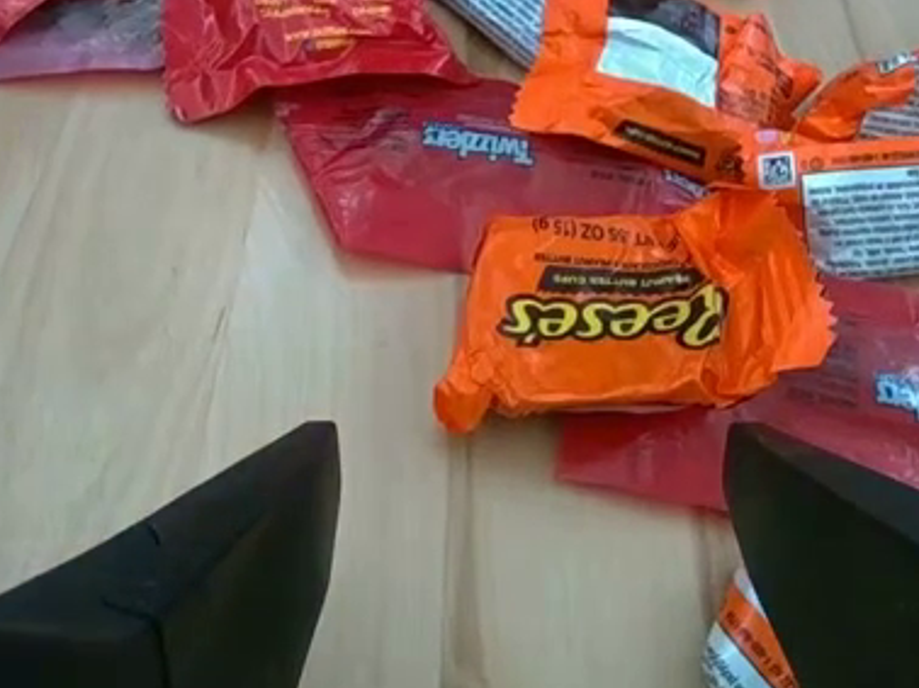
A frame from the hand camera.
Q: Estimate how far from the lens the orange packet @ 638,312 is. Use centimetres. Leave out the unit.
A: 15.4
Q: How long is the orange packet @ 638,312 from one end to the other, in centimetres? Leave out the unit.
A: 6.5
